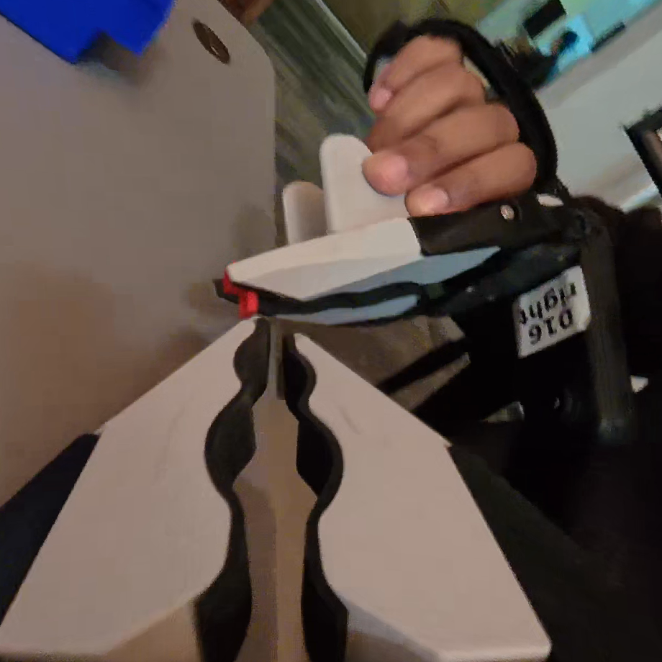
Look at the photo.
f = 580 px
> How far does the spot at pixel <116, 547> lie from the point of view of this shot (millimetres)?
72 mm
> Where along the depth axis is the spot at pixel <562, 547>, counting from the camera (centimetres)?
7.8 cm
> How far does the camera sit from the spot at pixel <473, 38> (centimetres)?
25.9 cm
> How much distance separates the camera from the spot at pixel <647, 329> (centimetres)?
39.4 cm
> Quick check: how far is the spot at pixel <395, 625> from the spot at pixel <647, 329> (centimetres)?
38.3 cm
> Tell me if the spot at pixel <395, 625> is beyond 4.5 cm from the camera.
yes
